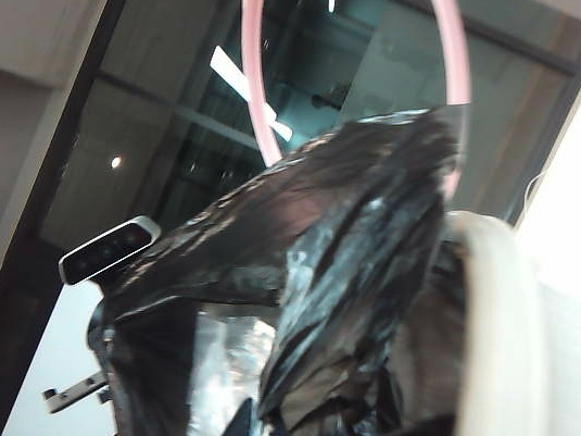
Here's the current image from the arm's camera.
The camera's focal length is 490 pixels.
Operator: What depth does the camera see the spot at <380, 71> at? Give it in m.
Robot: 2.87
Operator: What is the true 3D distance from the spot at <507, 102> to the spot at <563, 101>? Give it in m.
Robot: 0.29
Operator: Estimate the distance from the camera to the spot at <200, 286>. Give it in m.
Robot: 0.25
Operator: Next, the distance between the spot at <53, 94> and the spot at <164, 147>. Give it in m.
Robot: 0.67
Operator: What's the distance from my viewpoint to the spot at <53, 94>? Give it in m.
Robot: 2.83
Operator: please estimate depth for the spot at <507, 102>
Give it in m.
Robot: 2.81
